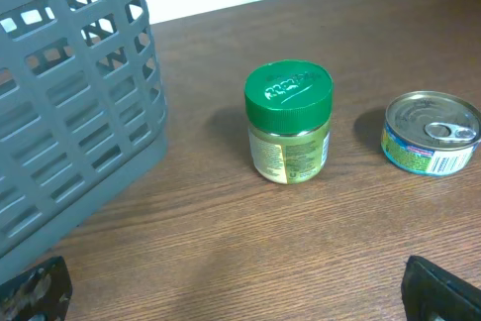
Along its longest axis, the green-lidded jar measures 101mm.
From the image, the width of the green-lidded jar is estimated at 59mm.
The straight-line distance between the tin can at [435, 126] and the green-lidded jar at [288, 88] is 132mm.
